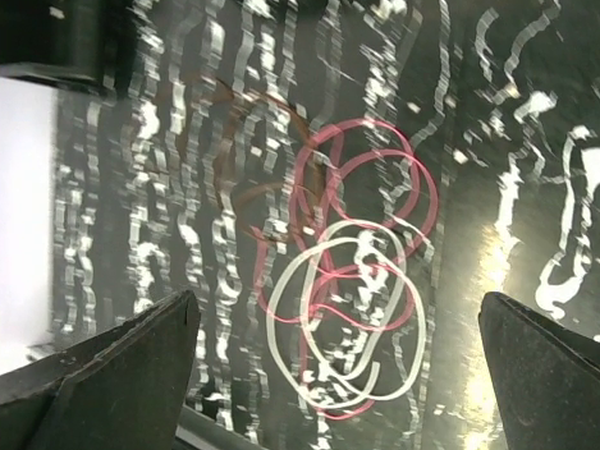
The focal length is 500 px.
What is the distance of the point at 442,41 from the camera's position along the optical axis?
32.0cm

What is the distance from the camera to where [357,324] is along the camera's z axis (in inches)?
14.44

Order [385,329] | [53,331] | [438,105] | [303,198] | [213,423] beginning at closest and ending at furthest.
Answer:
[438,105], [385,329], [303,198], [213,423], [53,331]

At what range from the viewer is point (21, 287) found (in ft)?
2.525

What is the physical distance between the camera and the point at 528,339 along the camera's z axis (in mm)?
106

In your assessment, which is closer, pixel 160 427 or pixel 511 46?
pixel 160 427

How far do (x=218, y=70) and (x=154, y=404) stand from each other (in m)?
0.405

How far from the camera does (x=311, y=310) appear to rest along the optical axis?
39.6 cm

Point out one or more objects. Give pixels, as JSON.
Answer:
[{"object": "pink cable", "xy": [365, 183]}, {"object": "white cable", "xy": [314, 311]}]

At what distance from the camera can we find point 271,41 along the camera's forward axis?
426mm

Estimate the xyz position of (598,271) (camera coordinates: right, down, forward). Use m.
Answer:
(0.161, 0.025, 0.257)

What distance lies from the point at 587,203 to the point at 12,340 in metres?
0.793

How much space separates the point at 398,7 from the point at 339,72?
0.204ft

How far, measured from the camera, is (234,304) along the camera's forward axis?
0.461 metres

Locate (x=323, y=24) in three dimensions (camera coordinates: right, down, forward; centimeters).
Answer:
(1.8, -15.4, 38.9)

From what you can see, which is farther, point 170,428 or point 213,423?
point 213,423

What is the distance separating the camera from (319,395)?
0.392 meters

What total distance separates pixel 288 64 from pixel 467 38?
0.156m
